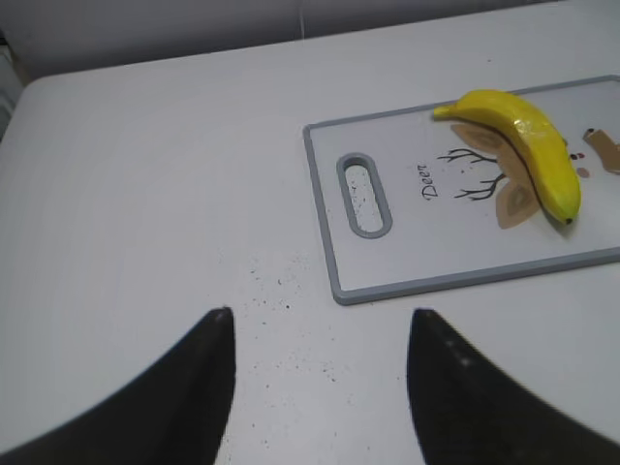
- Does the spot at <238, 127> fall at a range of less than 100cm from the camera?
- yes
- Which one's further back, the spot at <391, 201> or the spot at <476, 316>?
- the spot at <391, 201>
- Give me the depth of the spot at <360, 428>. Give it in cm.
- 34.3cm
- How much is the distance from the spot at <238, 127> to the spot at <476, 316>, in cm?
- 33.3cm
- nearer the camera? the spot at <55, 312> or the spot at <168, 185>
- the spot at <55, 312>
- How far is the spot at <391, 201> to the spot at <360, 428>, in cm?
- 20.9cm
